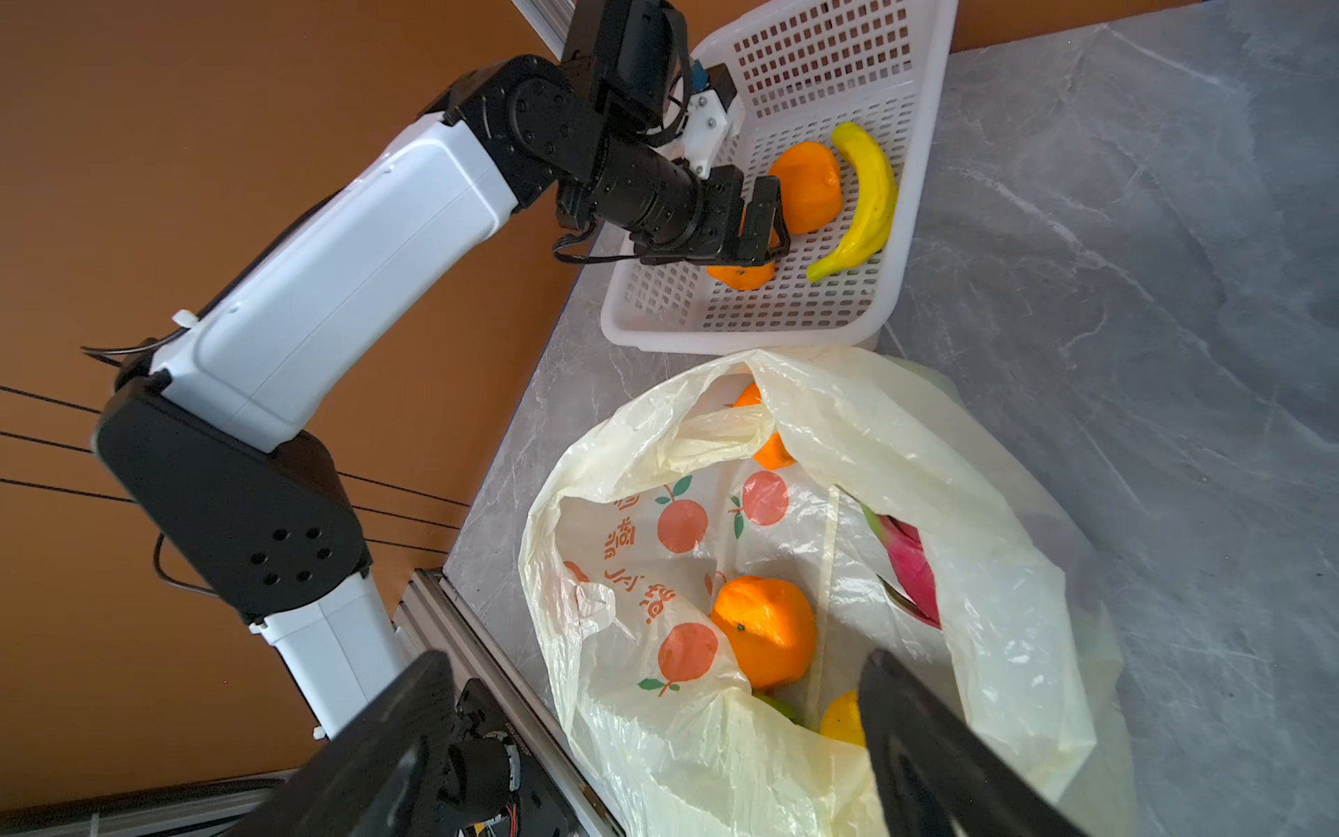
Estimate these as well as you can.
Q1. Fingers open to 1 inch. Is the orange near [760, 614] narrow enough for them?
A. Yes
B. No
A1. B. No

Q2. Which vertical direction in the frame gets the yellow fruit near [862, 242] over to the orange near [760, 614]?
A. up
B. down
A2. B. down

